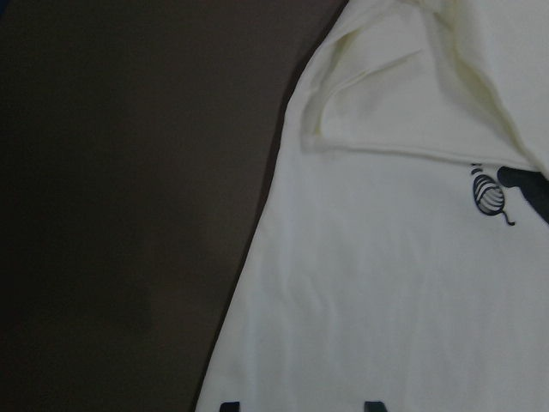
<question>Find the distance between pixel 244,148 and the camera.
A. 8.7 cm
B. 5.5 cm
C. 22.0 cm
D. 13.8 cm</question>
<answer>C.</answer>
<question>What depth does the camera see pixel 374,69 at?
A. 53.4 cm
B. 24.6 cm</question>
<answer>B.</answer>
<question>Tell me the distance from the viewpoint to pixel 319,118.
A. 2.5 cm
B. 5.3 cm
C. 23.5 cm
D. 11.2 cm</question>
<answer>C.</answer>
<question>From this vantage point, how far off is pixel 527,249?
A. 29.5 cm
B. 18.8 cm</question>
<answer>A.</answer>
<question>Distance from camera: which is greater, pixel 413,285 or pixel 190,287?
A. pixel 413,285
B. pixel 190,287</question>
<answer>A.</answer>
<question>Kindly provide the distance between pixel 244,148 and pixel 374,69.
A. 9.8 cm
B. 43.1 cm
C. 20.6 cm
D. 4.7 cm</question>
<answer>A.</answer>
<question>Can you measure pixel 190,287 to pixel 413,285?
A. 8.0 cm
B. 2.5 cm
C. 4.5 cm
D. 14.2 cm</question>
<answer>D.</answer>
